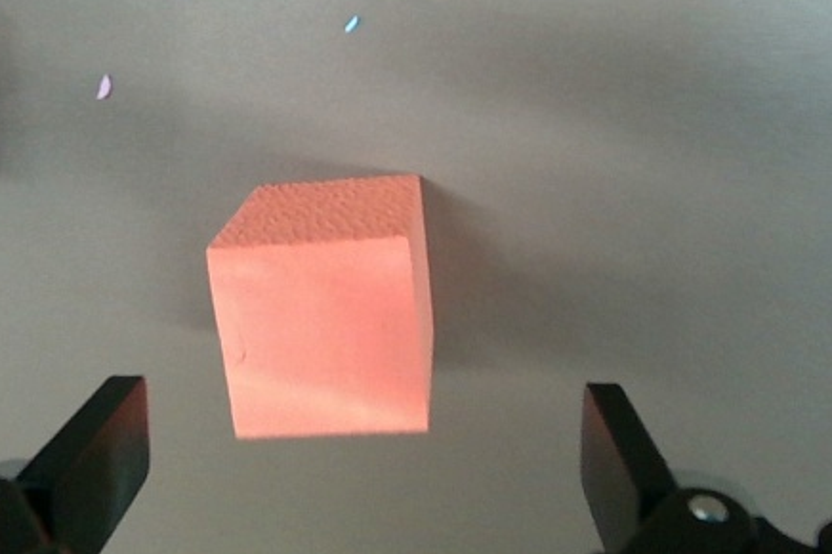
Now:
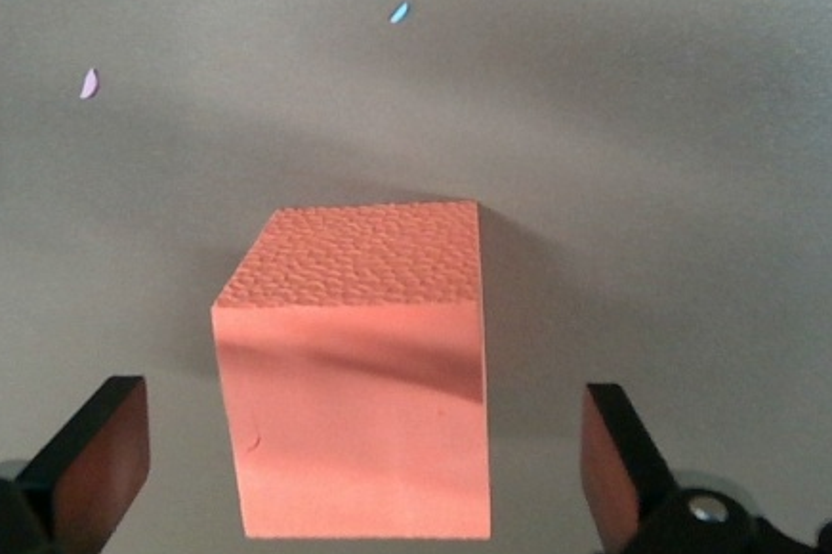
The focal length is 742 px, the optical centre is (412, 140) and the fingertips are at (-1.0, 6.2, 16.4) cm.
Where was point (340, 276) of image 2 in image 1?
[305, 225]
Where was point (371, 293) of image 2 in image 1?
[328, 235]
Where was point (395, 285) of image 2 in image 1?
[347, 230]
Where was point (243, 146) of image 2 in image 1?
[229, 134]
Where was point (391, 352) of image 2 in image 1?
[345, 279]
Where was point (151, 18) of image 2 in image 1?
[154, 33]
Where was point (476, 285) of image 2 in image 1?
[412, 231]
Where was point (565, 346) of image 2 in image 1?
[497, 291]
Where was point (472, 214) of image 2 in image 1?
[414, 183]
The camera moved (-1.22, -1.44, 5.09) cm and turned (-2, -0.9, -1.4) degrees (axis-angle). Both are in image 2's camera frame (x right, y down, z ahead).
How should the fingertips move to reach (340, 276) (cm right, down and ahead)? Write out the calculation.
In image 1: (305, 225)
Lens distortion: small
Without the rotation = (305, 225) rotated by (2, 0.9, 1.4) degrees = (315, 196)
Parallax in y = 196 − 276 = -80 px
Pixels from centre = 196 − 140 = 56 px
Depth = (focal length × move down − pixels from centre × move ahead) / parallax = (742 × (-1.44) − 56 × 5.09) / (-80) = (-1068.48 − 285.04) / (-80) = -1353.52 / (-80) = 16.9 cm
Right of the camera = (x − centre x) × depth / focal length = (340 − 412) × 16.9 / 742 = -1.6 cm
Down from the camera = (y − centre y) × depth / focal length = (276 − 140) × 16.9 / 742 = 3.1 cm
From the fingertips = (right, down, depth) − fingertips = (-1.6, 3.1, 16.9) − (-1.0, 6.2, 16.4) = (-0.6, -3.1, 0.5) cm
If I closed now, would that point be between the fingertips? no
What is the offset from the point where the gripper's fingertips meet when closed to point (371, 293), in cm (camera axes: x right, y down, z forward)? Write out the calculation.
In image 1: (328, 235)
Lens distortion: small
Without the rotation = (328, 235) rotated by (2, 0.9, 1.4) degrees = (338, 207)
Parallax in y = 207 − 293 = -86 px
Pixels from centre = 207 − 140 = 67 px
Depth = (focal length × move down − pixels from centre × move ahead) / parallax = (742 × (-1.44) − 67 × 5.09) / (-86) = (-1068.48 − 341.03) / (-86) = -1409.51 / (-86) = 16.4 cm
Right of the camera = (x − centre x) × depth / focal length = (371 − 412) × 16.4 / 742 = -0.9 cm
Down from the camera = (y − centre y) × depth / focal length = (293 − 140) × 16.4 / 742 = 3.4 cm
From the fingertips = (right, down, depth) − fingertips = (-0.9, 3.4, 16.4) − (-1.0, 6.2, 16.4) = (0.1, -2.8, 0.0) cm
If I closed now, would that point be between the fingertips? no
